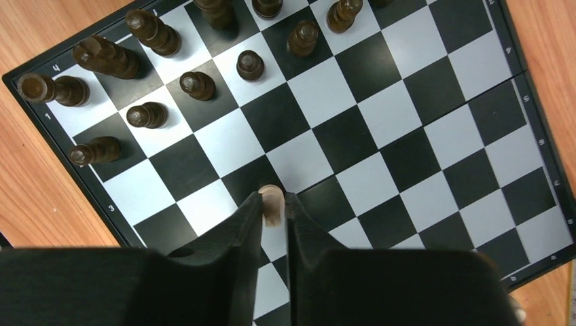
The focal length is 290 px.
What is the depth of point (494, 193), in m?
0.19
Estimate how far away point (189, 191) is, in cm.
17.9
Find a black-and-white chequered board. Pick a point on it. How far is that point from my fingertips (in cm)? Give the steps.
Where the fingertips would meet: pixel (273, 199), depth ≈ 14.9 cm
Black-and-white chequered board: pixel (390, 125), depth ≈ 18.0 cm
Forward = object depth - fingertip depth = 18.0 - 14.9 = 3.1 cm
Right of the fingertips ≈ 7.1 cm
Down from the fingertips ≈ -4.2 cm
Distance = √(forward² + right² + down²) = √(3.1² + 7.1² + (-4.2)²) = 8.8 cm
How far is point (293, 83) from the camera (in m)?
0.17
